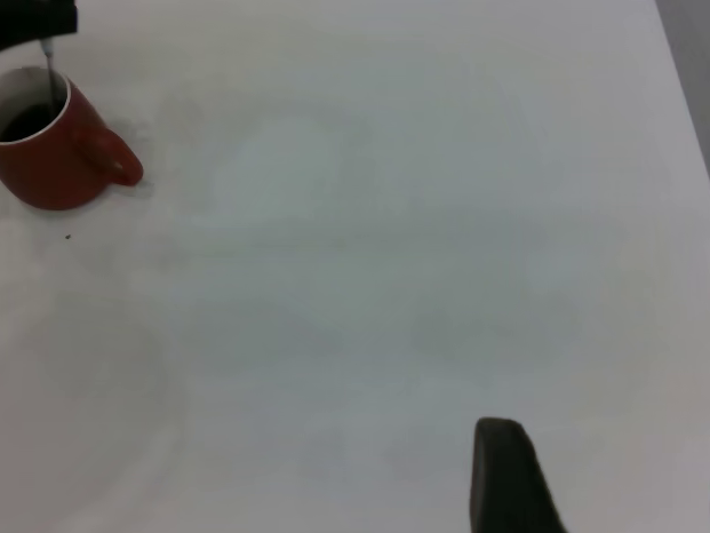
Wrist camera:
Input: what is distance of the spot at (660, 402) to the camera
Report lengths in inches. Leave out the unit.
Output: 18.8
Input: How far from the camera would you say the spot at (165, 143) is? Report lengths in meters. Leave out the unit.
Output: 0.614
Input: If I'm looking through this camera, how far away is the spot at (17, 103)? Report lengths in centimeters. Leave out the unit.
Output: 56.1
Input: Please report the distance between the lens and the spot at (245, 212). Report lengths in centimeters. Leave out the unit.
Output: 57.4
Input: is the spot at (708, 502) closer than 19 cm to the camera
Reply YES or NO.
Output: NO.
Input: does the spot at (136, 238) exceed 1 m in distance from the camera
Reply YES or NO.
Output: NO.
